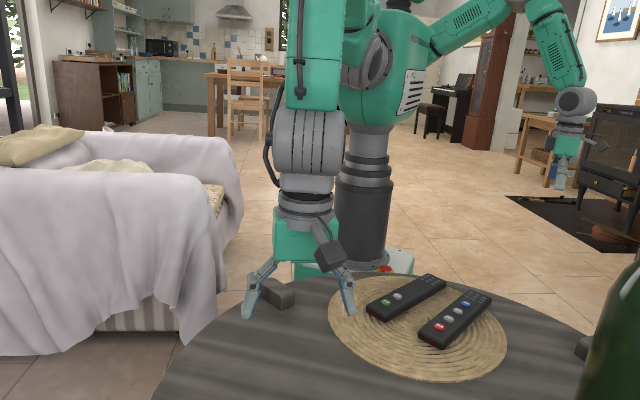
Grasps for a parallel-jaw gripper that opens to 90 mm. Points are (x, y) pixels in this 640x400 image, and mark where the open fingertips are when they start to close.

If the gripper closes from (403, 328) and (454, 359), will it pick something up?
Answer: No

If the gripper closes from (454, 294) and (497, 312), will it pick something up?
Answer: No

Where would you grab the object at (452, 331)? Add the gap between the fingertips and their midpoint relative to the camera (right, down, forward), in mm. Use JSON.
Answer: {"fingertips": [[438, 308], [482, 328]], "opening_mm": 77, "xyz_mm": [233, 196, 682]}

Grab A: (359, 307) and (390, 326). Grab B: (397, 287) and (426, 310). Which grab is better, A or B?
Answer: B

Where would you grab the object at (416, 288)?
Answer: [[388, 290], [428, 308]]

